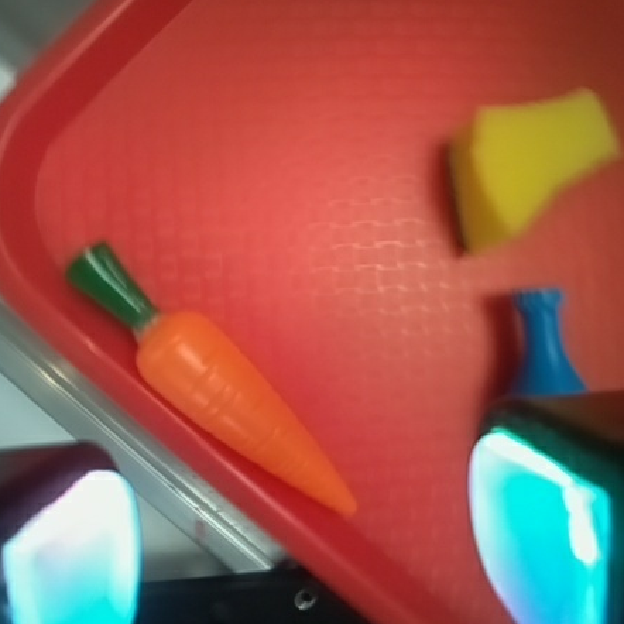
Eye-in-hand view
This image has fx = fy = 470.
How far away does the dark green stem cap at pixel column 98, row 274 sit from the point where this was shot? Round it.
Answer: From the lens, the dark green stem cap at pixel column 98, row 274 is about 0.14 metres away.
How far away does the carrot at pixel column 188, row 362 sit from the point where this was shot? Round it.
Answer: From the lens, the carrot at pixel column 188, row 362 is about 0.14 metres away.
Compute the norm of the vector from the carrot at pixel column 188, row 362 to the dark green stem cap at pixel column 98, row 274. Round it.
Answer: The distance from the carrot at pixel column 188, row 362 to the dark green stem cap at pixel column 98, row 274 is 0.04 metres.
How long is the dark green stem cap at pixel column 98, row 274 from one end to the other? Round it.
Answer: At full length, the dark green stem cap at pixel column 98, row 274 measures close to 0.03 metres.
